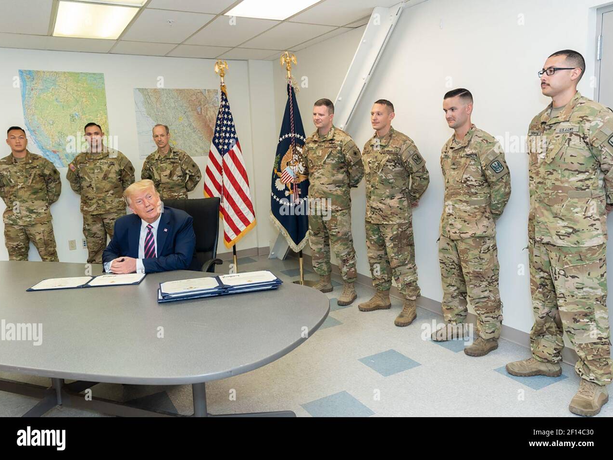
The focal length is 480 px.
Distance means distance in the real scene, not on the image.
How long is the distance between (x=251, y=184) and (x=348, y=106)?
2.16 m

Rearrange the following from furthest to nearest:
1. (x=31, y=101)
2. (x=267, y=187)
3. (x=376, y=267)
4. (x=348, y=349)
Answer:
(x=267, y=187), (x=31, y=101), (x=376, y=267), (x=348, y=349)

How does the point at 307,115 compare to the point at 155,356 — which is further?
the point at 307,115

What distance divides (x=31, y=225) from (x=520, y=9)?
4604 mm

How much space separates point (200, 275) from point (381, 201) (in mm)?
1777

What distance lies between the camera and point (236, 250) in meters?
6.20

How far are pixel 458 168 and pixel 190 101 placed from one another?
3.65 metres

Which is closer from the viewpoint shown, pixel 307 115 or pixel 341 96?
pixel 341 96

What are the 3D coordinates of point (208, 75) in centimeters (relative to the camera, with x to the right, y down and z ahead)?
(-116, -184, 572)

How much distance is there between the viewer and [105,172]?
4.88 metres

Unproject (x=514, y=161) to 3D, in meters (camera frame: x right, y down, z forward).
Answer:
(1.33, -0.44, 3.08)

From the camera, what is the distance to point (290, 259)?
599 cm

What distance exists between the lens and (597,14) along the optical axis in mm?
2606

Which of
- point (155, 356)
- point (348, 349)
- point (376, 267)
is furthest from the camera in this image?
point (376, 267)

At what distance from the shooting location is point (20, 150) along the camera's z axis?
15.2 ft

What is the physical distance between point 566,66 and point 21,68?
4829 mm

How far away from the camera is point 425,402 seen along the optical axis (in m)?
2.52

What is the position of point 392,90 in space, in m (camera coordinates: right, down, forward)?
(0.73, -1.18, 4.08)

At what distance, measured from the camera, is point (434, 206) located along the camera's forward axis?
3.79 meters

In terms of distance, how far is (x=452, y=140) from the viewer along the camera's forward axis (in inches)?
123

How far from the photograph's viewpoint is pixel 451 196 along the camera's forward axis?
313 cm
